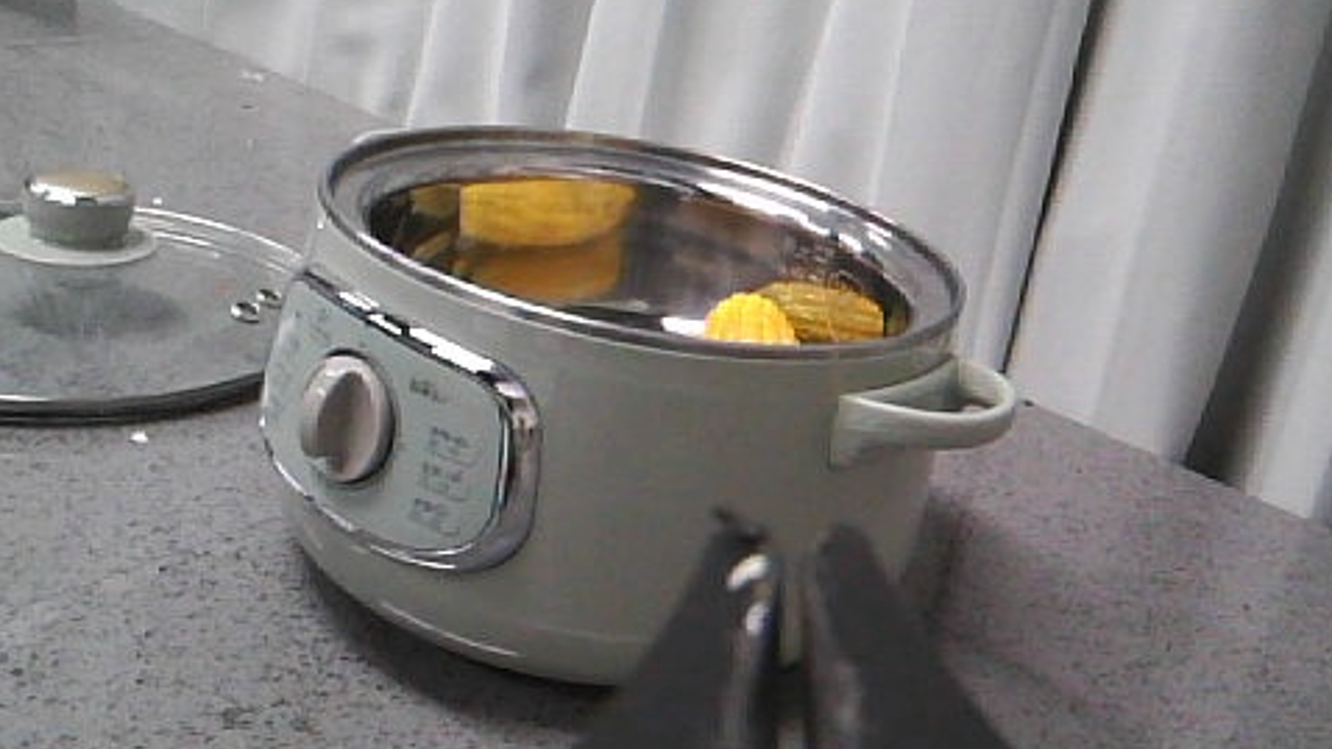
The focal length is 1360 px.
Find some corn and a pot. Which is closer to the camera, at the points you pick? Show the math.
Corn: at (795, 310), depth: about 58.1 cm
Pot: at (603, 413), depth: about 40.6 cm
Comparison: 40.6 < 58.1
Closer to the camera: pot
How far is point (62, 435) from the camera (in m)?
0.540
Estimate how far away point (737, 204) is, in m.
0.610
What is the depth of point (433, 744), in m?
0.415
